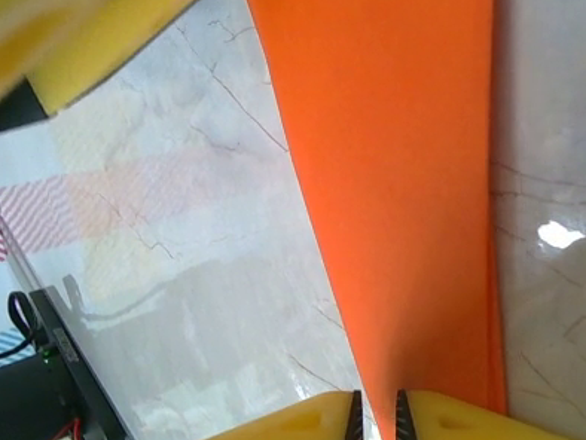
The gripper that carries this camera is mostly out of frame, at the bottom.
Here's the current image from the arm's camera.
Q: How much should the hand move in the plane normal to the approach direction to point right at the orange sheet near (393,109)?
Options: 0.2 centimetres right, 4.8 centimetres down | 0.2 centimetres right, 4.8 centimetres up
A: 0.2 centimetres right, 4.8 centimetres up
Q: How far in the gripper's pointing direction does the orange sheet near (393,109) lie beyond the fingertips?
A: 1.0 centimetres.
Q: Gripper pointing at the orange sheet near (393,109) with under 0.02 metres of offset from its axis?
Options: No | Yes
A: No
